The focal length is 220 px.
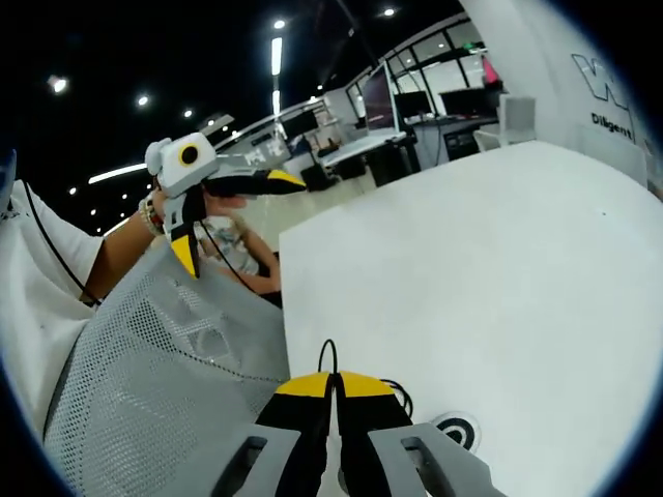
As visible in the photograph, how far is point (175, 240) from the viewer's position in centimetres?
17.2

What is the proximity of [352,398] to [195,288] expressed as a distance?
0.222 meters

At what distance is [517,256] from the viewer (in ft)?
0.668

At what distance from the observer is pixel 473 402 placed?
0.118 meters

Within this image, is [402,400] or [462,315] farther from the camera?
[462,315]

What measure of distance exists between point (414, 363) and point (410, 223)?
0.251 metres

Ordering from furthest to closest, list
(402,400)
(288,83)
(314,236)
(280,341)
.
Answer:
(288,83) > (314,236) > (280,341) > (402,400)

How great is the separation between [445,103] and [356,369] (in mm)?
3416

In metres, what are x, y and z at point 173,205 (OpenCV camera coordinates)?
(-0.187, -0.067, 0.198)

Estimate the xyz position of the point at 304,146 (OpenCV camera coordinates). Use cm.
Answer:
(-52.3, -200.2, 336.2)

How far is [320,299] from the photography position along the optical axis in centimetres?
28.6

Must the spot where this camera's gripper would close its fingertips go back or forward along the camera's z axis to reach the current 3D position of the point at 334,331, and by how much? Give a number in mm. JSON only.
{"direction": "forward", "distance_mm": 108}

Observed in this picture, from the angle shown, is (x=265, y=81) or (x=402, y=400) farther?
(x=265, y=81)

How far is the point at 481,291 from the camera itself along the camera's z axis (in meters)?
0.195

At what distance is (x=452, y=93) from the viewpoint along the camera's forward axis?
1.919 metres

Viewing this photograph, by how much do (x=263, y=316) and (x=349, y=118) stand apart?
5183 mm

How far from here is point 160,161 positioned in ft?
0.564

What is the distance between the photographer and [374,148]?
56.4 cm

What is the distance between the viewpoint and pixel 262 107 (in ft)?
11.952

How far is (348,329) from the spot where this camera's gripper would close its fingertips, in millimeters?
104

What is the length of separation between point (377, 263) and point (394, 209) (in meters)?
0.168

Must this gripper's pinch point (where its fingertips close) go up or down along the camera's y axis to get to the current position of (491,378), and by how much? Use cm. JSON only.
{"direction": "down", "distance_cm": 3.1}

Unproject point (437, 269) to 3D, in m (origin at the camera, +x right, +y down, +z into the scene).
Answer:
(0.126, 0.008, 0.248)

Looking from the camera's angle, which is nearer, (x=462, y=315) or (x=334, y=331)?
(x=462, y=315)

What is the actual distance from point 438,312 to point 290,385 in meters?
0.172

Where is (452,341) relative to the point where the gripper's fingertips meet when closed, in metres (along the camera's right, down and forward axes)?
(0.103, 0.009, 0.044)

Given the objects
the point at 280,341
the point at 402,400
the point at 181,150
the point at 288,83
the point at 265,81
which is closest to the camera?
the point at 402,400
